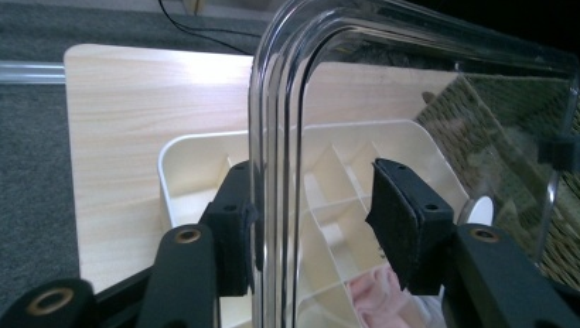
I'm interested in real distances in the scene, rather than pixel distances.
What distance is there between the spot at pixel (261,310) and the spot at pixel (235,183)? No need to be exact.
Answer:
4 cm
What distance is there between the spot at pixel (261,317) and the spot at pixel (266,241)? No need to be exact.
Answer:
2 cm
What distance is there between the spot at pixel (64,44) and the spot at pixel (130,21)? No need to be exact.
Answer:
28 cm
Check whether the spot at pixel (130,21) lies at a greater depth than the spot at pixel (235,183). Reply YES or NO.
Answer:
YES
